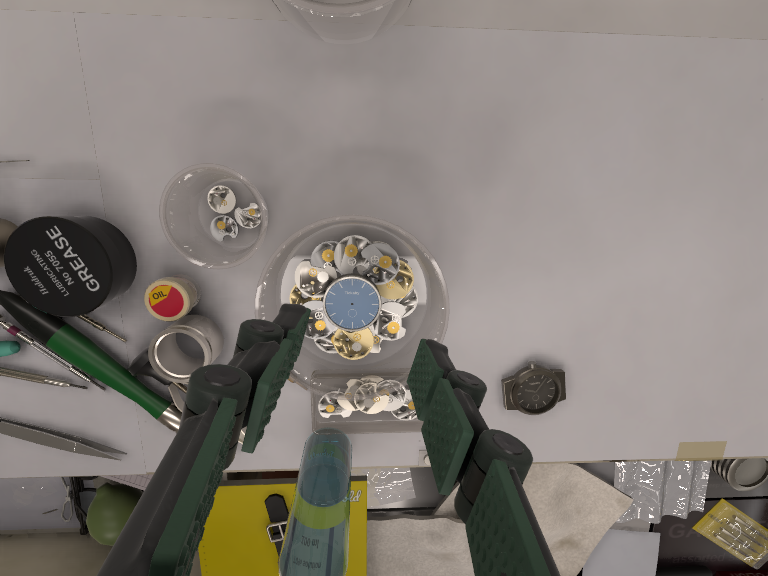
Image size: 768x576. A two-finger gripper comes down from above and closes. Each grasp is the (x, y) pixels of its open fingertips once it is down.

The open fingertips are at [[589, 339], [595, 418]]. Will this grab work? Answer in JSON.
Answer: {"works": false, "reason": "misses"}

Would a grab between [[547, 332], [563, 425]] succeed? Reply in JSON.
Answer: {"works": false, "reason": "slips"}

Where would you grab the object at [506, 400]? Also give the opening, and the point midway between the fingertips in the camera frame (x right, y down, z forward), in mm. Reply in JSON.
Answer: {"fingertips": [[533, 416], [534, 352]], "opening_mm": 52, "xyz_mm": [111, 72, 288]}

